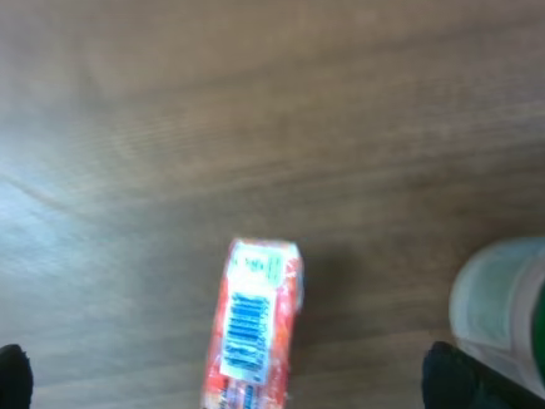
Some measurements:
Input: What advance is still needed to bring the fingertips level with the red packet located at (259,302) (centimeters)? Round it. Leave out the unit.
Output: 4
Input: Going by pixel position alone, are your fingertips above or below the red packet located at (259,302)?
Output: below
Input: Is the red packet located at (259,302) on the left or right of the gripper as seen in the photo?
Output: right
